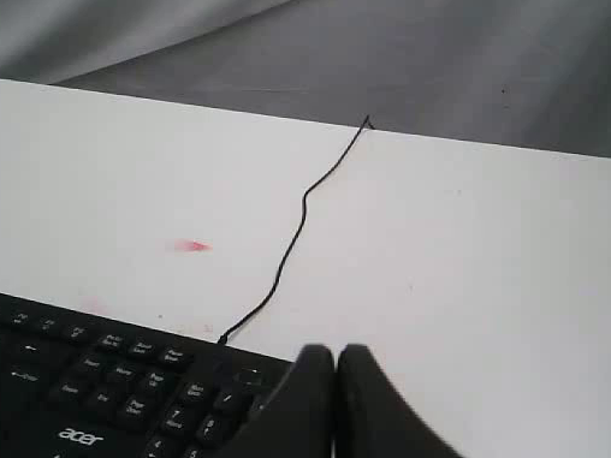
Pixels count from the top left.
Left of the end effector or right of it, where's the keyboard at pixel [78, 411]?
Left.
How far does the camera sit from the keyboard (cm)?
30.0 centimetres.
